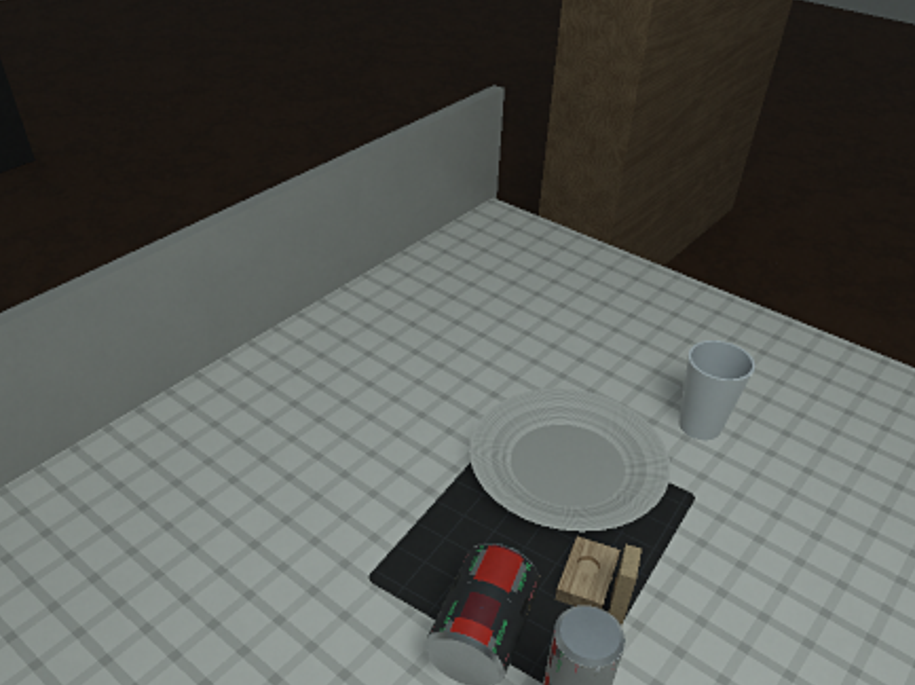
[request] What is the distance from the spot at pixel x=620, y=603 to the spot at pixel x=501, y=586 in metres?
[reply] 0.117 metres
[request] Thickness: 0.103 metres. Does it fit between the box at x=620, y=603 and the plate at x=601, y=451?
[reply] no
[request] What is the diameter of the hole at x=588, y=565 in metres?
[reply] 0.022 metres
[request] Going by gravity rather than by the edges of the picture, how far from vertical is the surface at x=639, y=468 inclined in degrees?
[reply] 70 deg
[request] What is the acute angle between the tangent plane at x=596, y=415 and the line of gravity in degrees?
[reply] 70 deg
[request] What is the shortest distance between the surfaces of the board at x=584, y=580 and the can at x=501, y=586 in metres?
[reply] 0.023 metres
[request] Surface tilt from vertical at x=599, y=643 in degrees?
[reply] 90 deg
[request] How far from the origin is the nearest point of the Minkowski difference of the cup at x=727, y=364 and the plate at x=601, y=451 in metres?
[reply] 0.043 metres
